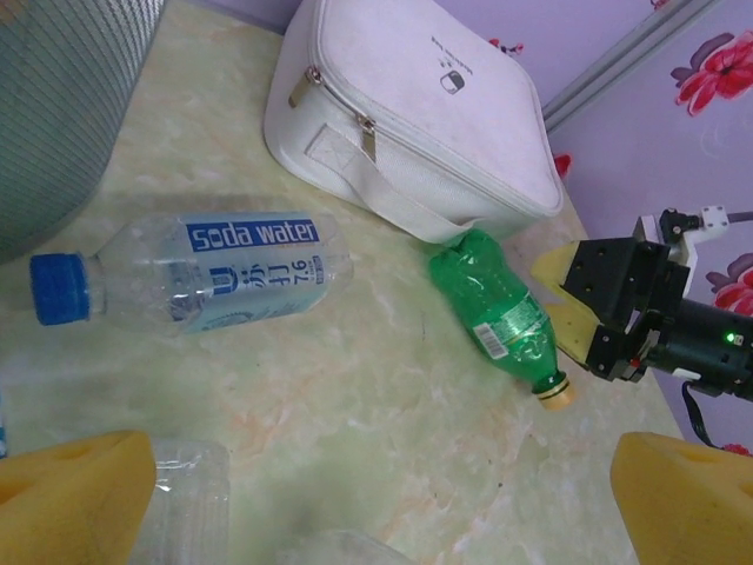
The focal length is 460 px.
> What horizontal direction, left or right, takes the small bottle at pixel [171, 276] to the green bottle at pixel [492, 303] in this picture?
Right
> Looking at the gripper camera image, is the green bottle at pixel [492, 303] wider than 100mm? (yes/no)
No
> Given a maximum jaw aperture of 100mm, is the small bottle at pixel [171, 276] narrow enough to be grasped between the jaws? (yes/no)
Yes
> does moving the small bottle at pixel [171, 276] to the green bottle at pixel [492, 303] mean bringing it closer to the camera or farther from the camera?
Farther
